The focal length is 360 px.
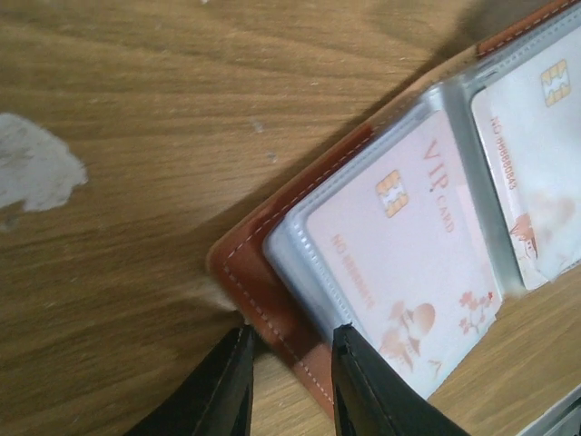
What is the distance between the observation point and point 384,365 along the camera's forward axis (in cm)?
7.0

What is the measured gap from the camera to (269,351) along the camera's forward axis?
10.2cm

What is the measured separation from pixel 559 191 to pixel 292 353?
0.110 m

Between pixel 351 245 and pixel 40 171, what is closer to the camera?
pixel 40 171

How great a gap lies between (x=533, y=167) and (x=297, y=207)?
86 mm

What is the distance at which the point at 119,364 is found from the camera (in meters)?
0.082

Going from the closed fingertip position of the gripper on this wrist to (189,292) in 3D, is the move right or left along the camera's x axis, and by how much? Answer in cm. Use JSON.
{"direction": "left", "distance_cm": 2.5}

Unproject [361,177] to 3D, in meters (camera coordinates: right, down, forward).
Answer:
(0.019, -0.011, 0.093)

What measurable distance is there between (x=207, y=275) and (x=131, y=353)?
25 millimetres

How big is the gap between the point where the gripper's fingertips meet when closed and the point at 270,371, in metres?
0.014

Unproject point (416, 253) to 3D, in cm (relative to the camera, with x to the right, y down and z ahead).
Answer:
(3.8, 1.0, 10.7)

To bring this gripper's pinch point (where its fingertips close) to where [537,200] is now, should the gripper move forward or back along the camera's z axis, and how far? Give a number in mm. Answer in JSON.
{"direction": "forward", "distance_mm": 28}

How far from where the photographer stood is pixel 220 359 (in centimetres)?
7.4

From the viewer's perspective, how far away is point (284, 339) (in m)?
0.097

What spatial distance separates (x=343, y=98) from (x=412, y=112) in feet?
0.066

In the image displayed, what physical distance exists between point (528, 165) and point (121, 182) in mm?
122

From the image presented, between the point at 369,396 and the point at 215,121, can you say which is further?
the point at 215,121

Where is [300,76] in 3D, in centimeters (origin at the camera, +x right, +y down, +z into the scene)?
(0.3, -3.7, 9.0)

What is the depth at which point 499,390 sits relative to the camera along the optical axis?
0.172 metres

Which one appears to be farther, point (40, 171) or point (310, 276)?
point (310, 276)

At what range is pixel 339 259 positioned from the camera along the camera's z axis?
0.309 ft

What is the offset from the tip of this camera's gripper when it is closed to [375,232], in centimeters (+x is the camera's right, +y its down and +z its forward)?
(2.3, -3.1, 0.3)

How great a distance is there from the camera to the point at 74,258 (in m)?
0.074

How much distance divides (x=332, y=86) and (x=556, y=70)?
0.075m

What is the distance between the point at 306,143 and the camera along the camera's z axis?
94mm
